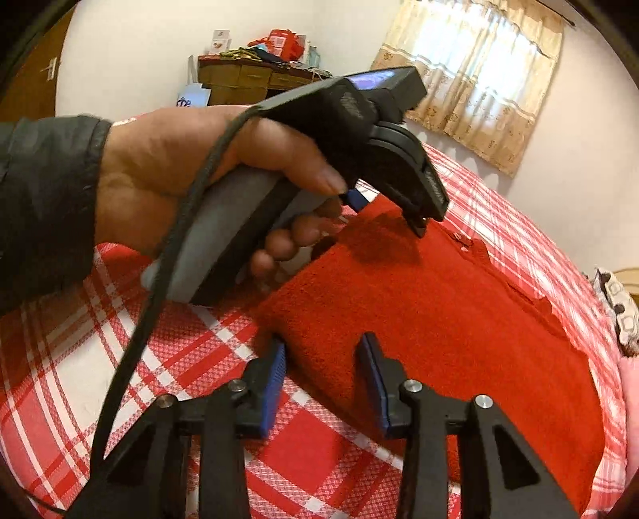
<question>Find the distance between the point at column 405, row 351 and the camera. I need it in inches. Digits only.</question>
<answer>4.9</answer>
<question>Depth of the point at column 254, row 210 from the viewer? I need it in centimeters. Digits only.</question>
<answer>10.2</answer>
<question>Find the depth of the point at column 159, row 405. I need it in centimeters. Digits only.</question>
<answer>6.0</answer>
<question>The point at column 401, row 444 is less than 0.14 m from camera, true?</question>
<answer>yes</answer>
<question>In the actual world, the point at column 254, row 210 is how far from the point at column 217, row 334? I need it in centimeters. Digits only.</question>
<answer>7.0</answer>
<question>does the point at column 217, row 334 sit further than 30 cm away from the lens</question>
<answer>no</answer>
